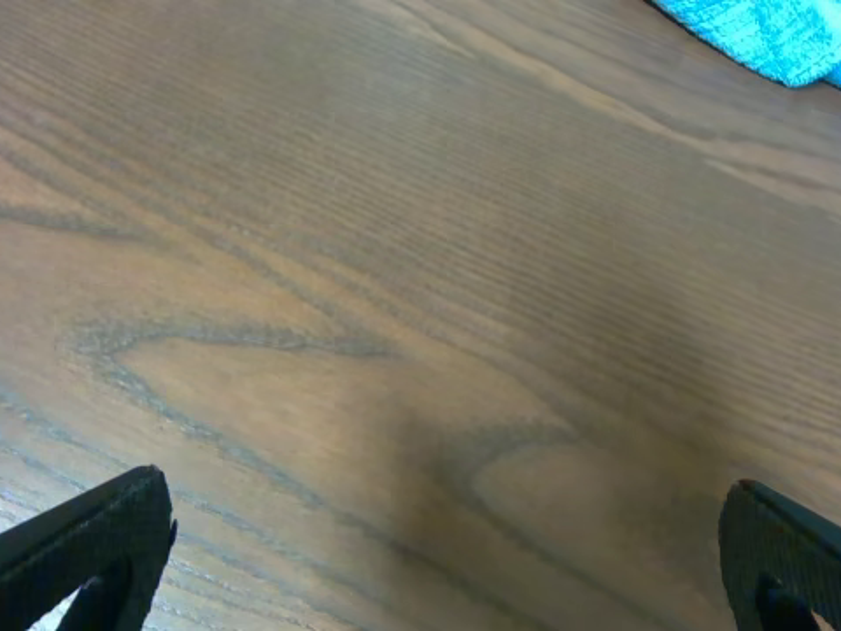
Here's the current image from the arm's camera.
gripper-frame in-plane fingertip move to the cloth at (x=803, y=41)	8.6 inches to the right, 3.1 inches up.
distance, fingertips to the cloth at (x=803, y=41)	15.4 inches.
